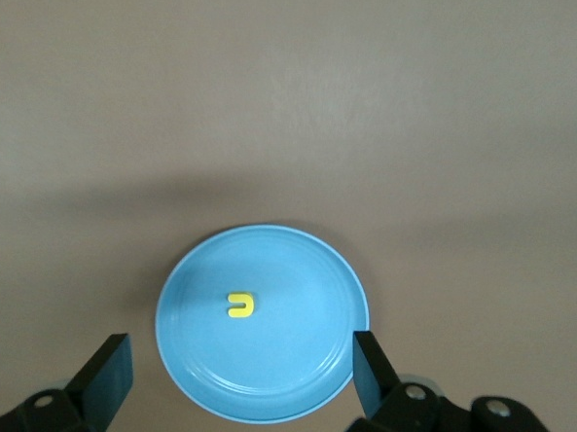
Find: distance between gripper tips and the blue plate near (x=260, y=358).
231mm away.

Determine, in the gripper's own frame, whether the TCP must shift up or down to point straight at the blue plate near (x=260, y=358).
It's down in the gripper's frame.

